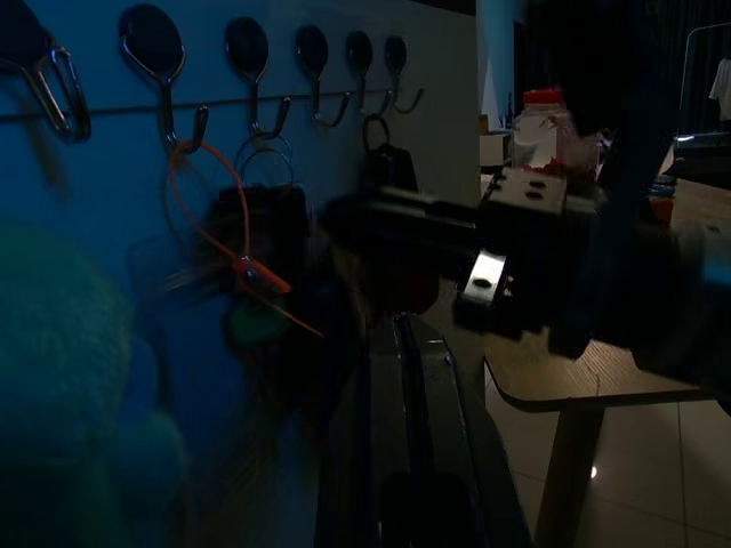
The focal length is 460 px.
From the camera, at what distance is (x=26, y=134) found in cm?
10.8

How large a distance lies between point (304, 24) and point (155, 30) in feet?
0.261

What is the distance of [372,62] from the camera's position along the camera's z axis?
0.248 metres

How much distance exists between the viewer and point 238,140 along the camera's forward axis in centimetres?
17.0

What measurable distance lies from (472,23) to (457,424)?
38.4 centimetres

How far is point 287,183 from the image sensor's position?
193mm

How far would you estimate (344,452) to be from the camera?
7.3 centimetres

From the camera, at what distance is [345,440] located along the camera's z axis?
0.245ft

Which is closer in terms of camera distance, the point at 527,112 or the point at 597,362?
the point at 597,362

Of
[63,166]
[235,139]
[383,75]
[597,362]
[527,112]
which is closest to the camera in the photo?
[63,166]

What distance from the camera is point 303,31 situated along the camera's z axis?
7.64 inches

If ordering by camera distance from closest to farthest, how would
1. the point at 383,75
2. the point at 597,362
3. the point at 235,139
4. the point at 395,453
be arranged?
the point at 395,453, the point at 235,139, the point at 383,75, the point at 597,362

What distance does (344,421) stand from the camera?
0.257 ft

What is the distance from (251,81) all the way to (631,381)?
434mm

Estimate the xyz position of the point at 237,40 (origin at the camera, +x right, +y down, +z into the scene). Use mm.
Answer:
(-45, -84, 162)

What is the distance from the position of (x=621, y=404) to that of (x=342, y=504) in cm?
43.9

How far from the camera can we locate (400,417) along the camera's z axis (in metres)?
0.075

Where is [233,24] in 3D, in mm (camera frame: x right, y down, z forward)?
(-46, -89, 161)

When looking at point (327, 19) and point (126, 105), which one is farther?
point (327, 19)

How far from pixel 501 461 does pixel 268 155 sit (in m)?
0.150

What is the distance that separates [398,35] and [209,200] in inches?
6.89

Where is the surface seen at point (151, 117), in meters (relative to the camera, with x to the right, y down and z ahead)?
(-0.065, -0.048, 0.138)
